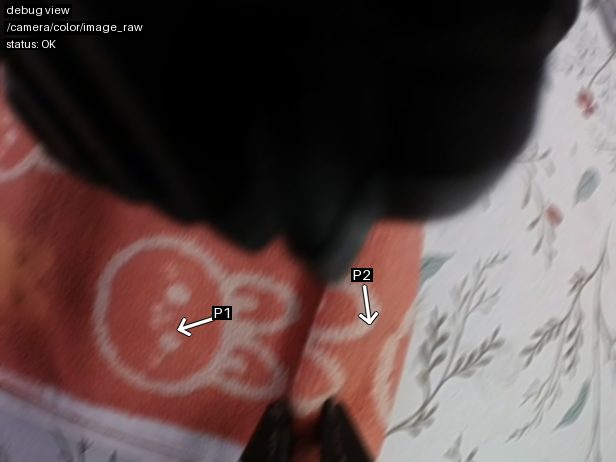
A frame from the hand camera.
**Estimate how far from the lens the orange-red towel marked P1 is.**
In this image, the depth of the orange-red towel marked P1 is roughly 10.3 centimetres.

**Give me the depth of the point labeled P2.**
The distance between the camera and the point labeled P2 comes out to 9.0 centimetres.

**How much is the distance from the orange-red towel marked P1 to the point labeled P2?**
Between the orange-red towel marked P1 and the point labeled P2, the distance is 5.6 centimetres.

